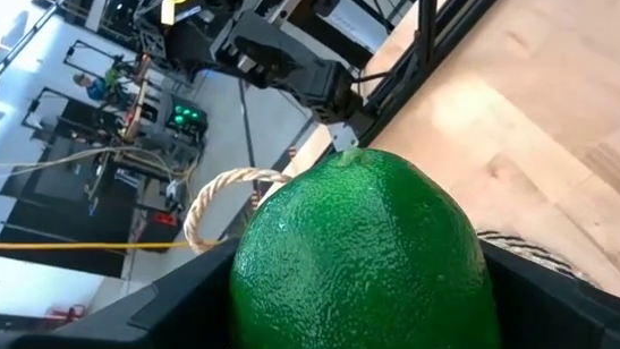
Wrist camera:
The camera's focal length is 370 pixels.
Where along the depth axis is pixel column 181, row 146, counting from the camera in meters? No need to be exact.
Approximately 4.6 m.

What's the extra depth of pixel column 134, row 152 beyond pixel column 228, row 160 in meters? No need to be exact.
Pixel column 134, row 152 sits 0.6 m further back.

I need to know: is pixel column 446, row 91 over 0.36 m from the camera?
Yep

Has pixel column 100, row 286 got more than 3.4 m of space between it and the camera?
Yep

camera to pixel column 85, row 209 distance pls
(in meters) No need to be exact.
Somewhere near 4.2 m.

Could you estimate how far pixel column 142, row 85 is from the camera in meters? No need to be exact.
I'd say 4.5 m.

